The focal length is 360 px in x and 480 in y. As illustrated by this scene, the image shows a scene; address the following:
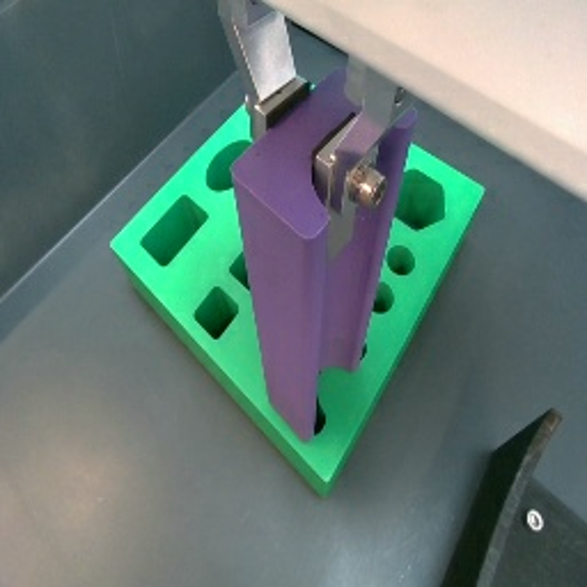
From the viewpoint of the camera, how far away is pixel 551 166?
63 mm

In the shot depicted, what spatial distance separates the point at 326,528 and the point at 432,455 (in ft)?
0.292

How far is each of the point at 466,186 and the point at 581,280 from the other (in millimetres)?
127

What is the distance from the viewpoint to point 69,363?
314 mm

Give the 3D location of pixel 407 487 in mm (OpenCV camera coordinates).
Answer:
(88, 106, 260)

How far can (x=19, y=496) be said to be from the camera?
0.271 m

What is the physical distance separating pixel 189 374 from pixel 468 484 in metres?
0.227

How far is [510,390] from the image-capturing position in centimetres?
28.3

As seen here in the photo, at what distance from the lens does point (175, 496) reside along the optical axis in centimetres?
26.5

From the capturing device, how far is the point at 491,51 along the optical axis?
62 mm

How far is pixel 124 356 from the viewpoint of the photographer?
12.36 inches

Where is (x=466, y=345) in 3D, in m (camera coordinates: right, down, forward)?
(0.152, 0.033, 0.301)

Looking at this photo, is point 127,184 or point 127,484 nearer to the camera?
point 127,484

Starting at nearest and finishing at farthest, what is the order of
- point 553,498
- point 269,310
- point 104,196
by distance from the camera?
point 269,310, point 553,498, point 104,196

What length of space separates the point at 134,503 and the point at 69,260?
0.203 metres

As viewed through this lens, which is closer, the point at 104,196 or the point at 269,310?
the point at 269,310

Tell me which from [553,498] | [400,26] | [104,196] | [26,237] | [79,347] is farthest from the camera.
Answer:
[104,196]

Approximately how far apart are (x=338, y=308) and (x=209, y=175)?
7.72 inches

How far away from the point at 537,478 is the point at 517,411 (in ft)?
0.121

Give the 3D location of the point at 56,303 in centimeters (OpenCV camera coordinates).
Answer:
(-22.2, 0.8, 34.0)

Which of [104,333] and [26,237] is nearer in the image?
[104,333]

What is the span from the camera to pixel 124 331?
1.064 ft

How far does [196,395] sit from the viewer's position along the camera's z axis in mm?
296
